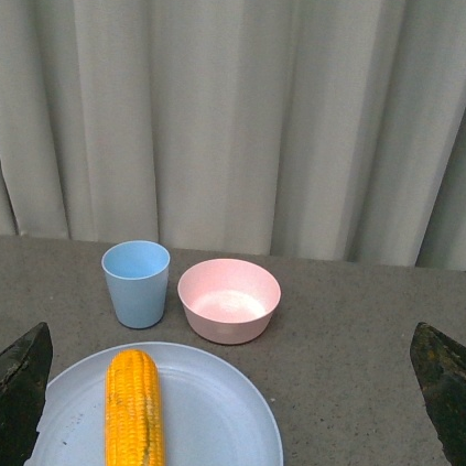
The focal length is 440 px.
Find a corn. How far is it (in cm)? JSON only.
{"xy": [133, 420], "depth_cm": 35.1}
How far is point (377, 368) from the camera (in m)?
0.466
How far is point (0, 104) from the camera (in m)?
0.569
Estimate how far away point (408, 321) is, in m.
0.533
